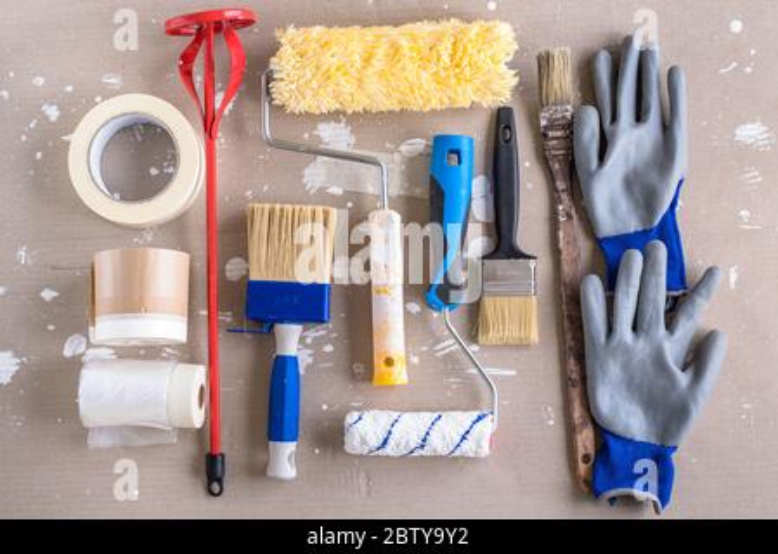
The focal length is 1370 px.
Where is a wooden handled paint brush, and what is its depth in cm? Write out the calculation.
Pixel: (565, 246)
Edge pixels: (551, 52), (586, 489)
Apparent size = √((586 − 551)² + (489 − 52)²) = 438 px
True size ≈ 44.1 cm
Depth = focal length × true size / apparent size = 1370 × 44.1 / 438 = 137.9 cm
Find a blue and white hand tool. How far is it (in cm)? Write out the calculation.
Pixel: (439, 298)
Edge pixels: (418, 454), (460, 135)
Apparent size = √((460 − 418)² + (454 − 135)²) = 322 px
True size ≈ 31.2 cm
Depth = focal length × true size / apparent size = 1370 × 31.2 / 322 = 132.7 cm
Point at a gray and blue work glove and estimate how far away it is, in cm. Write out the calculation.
Pixel: (647, 373)
Edge pixels: (636, 497), (654, 241)
Apparent size = √((654 − 636)² + (497 − 241)²) = 257 px
True size ≈ 25.1 cm
Depth = focal length × true size / apparent size = 1370 × 25.1 / 257 = 133.8 cm
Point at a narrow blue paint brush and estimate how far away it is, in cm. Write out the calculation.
Pixel: (288, 309)
Edge pixels: (281, 478), (291, 205)
Apparent size = √((291 − 281)² + (478 − 205)²) = 273 px
True size ≈ 26.8 cm
Depth = focal length × true size / apparent size = 1370 × 26.8 / 273 = 134.5 cm
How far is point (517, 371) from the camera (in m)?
1.37
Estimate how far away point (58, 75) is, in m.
1.43
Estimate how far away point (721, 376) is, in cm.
135.6
